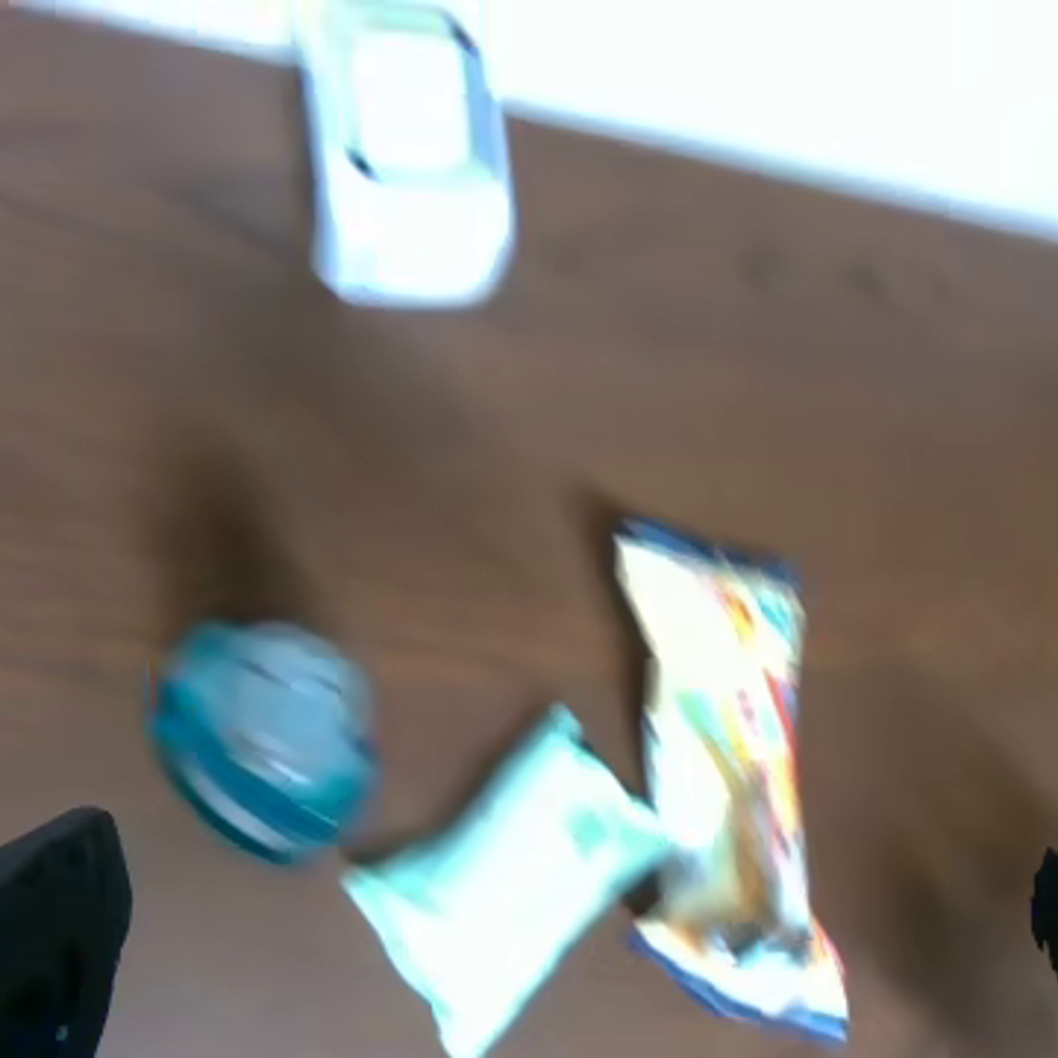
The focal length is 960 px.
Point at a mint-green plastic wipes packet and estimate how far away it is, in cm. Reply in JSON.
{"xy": [486, 897], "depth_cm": 37.8}
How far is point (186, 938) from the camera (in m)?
0.36
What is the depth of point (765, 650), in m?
0.42
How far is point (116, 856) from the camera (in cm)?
9.5
